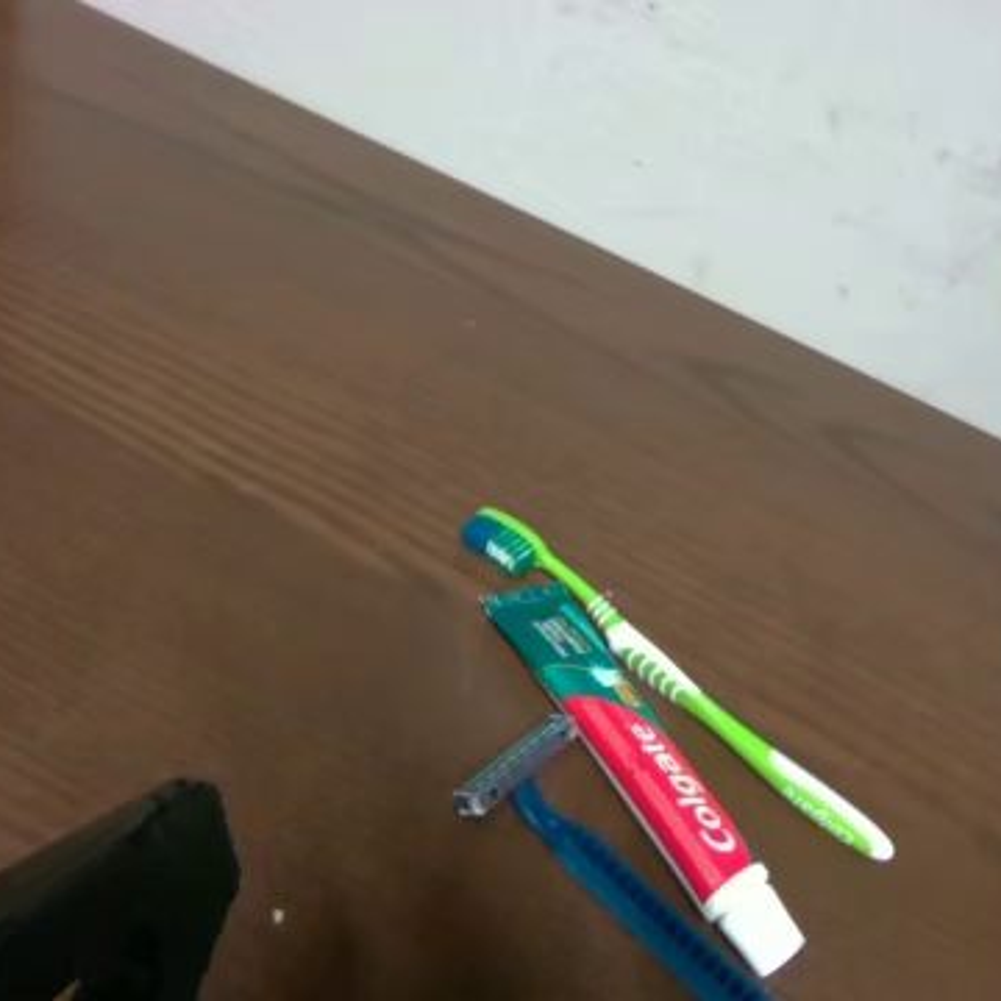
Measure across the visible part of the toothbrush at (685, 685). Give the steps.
Physical size ≈ 18.4 cm
Endpoints: (475, 518), (895, 852)
Size in the image = √((895 − 475)² + (852 − 518)²) = 537 px
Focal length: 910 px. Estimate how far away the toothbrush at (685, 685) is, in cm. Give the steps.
Depth = focal length × physical size / size in the image = 910 × 18.4 / 537 = 31.2 cm
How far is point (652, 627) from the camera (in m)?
0.340
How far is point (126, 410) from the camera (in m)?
0.324
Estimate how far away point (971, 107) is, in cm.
50.2
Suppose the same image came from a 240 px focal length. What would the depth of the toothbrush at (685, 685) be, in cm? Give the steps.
Depth = focal length × physical size / size in the image = 240 × 18.4 / 537 = 8.2 cm
